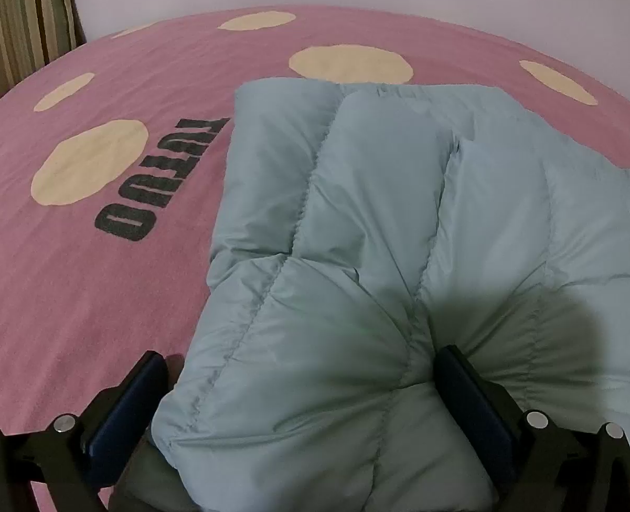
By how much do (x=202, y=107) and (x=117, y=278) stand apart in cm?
14.8

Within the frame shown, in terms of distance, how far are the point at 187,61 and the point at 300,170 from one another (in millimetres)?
275

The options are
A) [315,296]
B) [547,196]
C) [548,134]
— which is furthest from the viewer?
[548,134]

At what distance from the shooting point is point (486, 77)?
0.246 m

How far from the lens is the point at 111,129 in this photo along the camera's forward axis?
8.04 inches

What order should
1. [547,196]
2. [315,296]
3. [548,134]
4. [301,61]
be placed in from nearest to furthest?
1. [315,296]
2. [547,196]
3. [548,134]
4. [301,61]

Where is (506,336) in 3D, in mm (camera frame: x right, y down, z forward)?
(68, 28, 98)

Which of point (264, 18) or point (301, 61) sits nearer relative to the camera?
point (301, 61)

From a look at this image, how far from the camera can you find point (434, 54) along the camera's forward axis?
0.274 meters

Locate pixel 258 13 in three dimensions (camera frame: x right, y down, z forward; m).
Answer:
(-0.083, -0.380, 0.399)

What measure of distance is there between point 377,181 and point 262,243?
4.6cm

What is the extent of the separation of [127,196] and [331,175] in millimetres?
116

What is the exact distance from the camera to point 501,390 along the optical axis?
77 mm

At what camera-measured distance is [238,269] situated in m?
0.101

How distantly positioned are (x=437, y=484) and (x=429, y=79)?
0.274 metres

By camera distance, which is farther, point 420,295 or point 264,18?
point 264,18

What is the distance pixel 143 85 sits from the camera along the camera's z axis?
0.831ft

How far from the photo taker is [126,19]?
53.5 cm

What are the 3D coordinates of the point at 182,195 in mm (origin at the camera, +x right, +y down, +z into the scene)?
(-66, -31, 152)

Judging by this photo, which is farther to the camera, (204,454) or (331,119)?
(331,119)

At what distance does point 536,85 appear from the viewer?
0.253 m

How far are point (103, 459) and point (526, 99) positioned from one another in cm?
36.1

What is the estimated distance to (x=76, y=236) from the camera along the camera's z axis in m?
0.137
